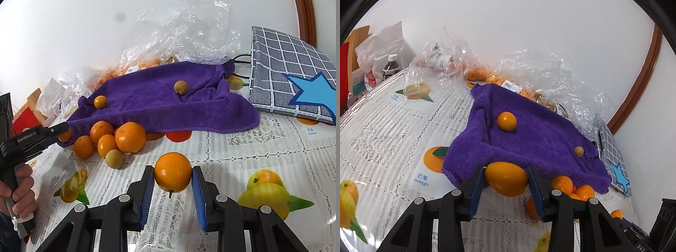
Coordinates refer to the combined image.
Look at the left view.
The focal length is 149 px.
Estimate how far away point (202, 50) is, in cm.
32.9
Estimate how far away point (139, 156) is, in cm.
19.5
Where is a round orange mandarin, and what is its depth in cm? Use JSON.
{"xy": [172, 172], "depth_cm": 10.9}
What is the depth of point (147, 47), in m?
0.441
